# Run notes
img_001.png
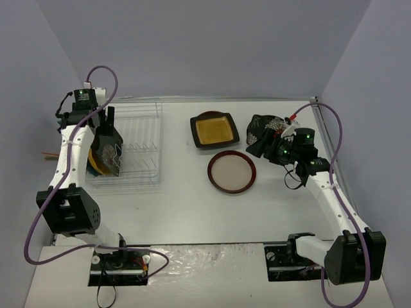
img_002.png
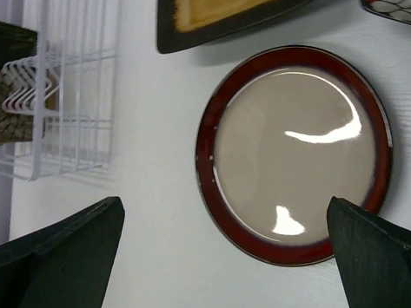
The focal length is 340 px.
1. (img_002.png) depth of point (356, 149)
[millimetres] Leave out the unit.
286
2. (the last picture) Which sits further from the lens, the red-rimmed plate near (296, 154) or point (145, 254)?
point (145, 254)
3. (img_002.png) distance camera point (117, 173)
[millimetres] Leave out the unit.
524
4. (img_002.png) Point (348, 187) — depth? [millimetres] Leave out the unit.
290
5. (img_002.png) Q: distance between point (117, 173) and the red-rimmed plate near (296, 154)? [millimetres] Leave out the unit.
299
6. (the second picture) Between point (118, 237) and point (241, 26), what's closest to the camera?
point (118, 237)
